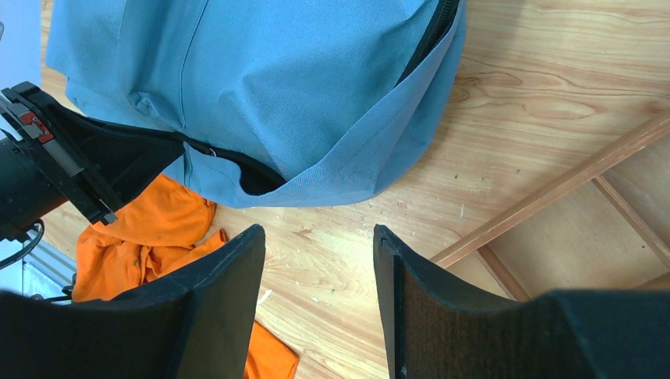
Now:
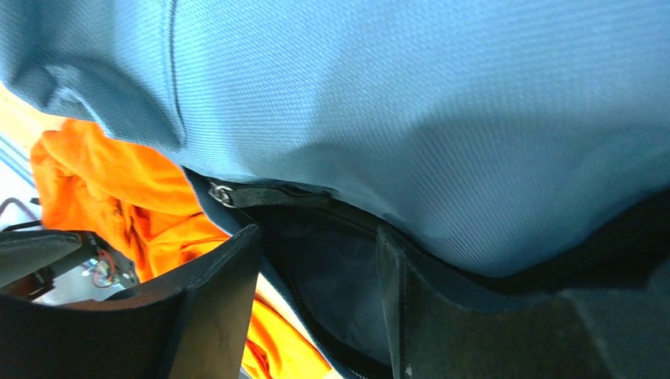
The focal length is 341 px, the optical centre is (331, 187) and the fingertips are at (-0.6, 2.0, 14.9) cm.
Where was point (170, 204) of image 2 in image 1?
[177, 235]
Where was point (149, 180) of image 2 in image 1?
[164, 221]
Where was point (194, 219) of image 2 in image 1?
[193, 250]
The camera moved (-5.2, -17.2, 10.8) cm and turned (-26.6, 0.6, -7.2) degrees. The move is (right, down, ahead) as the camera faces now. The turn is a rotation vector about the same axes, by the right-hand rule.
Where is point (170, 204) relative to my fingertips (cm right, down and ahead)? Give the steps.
Same point in image 1: (177, 235)
Lens distortion: small
Corrected for the turn = (177, 235) rotated by (26.6, -0.6, 7.2) degrees = (169, 51)
Parallax in y = 51 - 204 = -153 px
Pixels from centre = 51 - 187 = -136 px
Depth = (focal length * move down - pixels from centre * move ahead) / parallax = (341 * (-17.2) - (-136) * 10.8) / (-153) = (-5865.2 - (-1468.8)) / (-153) = -4396.4 / (-153) = 28.7 cm
Right of the camera ≈ -13.8 cm
Down from the camera ≈ 1.4 cm
From the fingertips = (right, down, depth) - fingertips = (-13.8, 1.4, 28.7) - (-0.6, 2.0, 14.9) = (-13.2, -0.6, 13.8) cm
Is that point where the fingertips would close? no
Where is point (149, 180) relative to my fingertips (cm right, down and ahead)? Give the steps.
Same point in image 1: (164, 221)
Lens distortion: small
Corrected for the turn = (164, 221) rotated by (26.6, -0.6, 7.2) degrees = (153, 32)
Parallax in y = 32 - 180 = -148 px
Pixels from centre = 32 - 187 = -155 px
Depth = (focal length * move down - pixels from centre * move ahead) / parallax = (341 * (-17.2) - (-155) * 10.8) / (-148) = (-5865.2 - (-1674)) / (-148) = -4191.2 / (-148) = 28.3 cm
Right of the camera = (x - centre x) * depth / focal length = (149 - 331) * 28.3 / 341 = -15.1 cm
Down from the camera = (y - centre y) * depth / focal length = (180 - 187) * 28.3 / 341 = -0.6 cm
From the fingertips = (right, down, depth) - fingertips = (-15.1, -0.6, 28.3) - (-0.6, 2.0, 14.9) = (-14.5, -2.6, 13.4) cm
Is that point where the fingertips would close? no
